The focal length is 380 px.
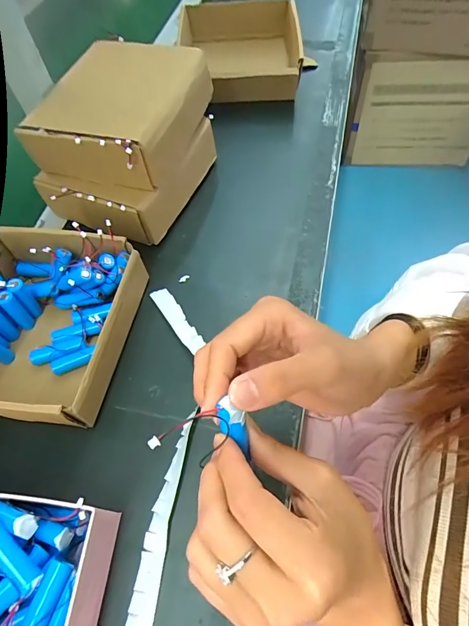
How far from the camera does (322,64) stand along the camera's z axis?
0.635 meters

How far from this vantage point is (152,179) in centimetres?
37.5

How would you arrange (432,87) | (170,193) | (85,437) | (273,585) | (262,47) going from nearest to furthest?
1. (273,585)
2. (85,437)
3. (170,193)
4. (262,47)
5. (432,87)

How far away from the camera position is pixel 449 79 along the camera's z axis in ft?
4.462

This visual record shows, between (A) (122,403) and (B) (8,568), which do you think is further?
(A) (122,403)

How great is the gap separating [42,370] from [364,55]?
5.004 ft

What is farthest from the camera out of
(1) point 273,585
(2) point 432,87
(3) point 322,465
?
(2) point 432,87

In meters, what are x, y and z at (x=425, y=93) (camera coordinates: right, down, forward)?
(0.701, -0.808, 1.408)

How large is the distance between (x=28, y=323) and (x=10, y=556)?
0.205 meters

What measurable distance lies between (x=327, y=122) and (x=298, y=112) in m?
0.064

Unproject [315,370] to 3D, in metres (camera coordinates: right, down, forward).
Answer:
(0.040, 0.028, 0.189)

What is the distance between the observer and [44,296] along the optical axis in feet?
1.213

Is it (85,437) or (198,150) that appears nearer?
(85,437)

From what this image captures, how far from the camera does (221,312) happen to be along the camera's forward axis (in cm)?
38.4

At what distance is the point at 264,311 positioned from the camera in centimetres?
22.0

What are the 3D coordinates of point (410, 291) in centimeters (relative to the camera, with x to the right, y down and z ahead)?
(14.7, -1.8, 32.0)

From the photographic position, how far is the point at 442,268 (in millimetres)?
313

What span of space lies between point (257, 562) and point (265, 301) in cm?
12.9

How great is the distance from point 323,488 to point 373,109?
1.629 meters

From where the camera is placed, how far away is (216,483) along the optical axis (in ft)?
0.594

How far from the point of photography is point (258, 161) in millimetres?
516

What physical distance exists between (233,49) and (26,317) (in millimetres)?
558

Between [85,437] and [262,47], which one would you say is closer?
[85,437]
